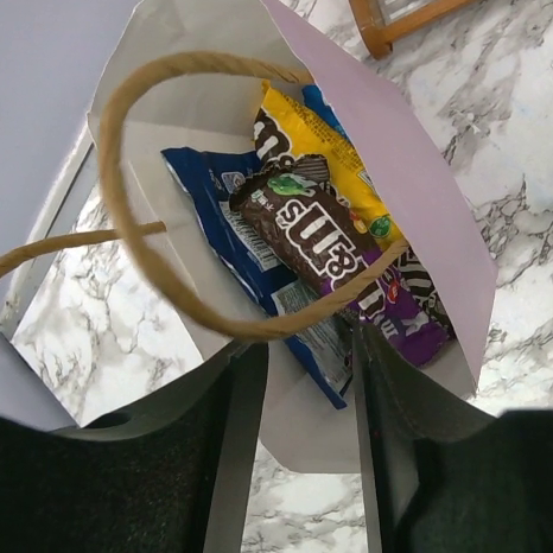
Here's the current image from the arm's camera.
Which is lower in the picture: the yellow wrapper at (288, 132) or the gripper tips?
the gripper tips

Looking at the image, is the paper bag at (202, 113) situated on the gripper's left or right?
left

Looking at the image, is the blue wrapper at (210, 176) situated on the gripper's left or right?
left

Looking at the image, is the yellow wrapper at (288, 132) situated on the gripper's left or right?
left

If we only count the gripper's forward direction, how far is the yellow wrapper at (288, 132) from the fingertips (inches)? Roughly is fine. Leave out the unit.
5

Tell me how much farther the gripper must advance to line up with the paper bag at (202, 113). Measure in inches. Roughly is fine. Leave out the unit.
5

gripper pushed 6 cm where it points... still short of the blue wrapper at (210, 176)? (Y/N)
Y

